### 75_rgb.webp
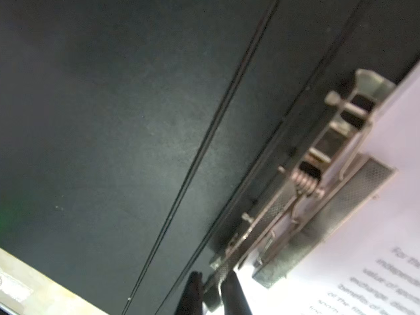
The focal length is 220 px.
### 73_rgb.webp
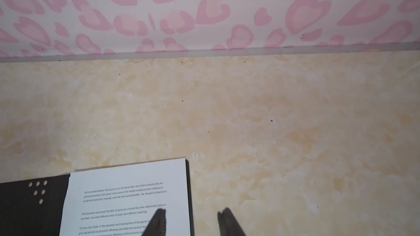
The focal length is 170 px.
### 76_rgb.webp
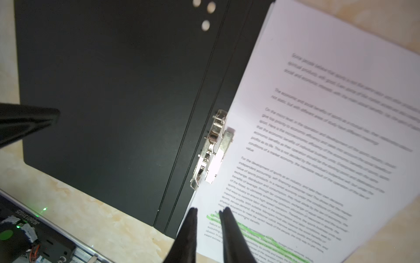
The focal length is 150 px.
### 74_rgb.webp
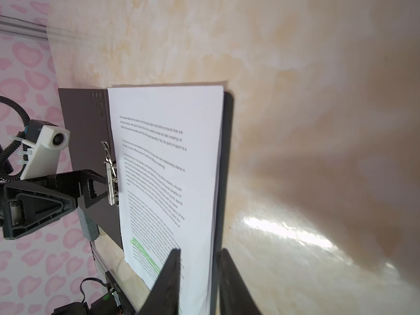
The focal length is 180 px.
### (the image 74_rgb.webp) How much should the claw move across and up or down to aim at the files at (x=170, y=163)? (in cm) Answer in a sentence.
The sideways and vertical offset from the gripper's axis to the files at (x=170, y=163) is 2.5 cm to the left and 0.3 cm up.

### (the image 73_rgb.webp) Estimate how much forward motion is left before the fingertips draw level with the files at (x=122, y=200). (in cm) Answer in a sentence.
The along-axis distance from the fingertips to the files at (x=122, y=200) works out to 13.4 cm.

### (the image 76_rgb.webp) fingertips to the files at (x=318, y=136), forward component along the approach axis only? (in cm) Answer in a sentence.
For the fingertips to be even with the files at (x=318, y=136), the arm must advance 7.3 cm.

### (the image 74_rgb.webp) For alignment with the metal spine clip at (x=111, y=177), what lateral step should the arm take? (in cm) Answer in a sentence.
The lateral move that lines the hand up with the metal spine clip at (x=111, y=177) is 14.8 cm to the left.

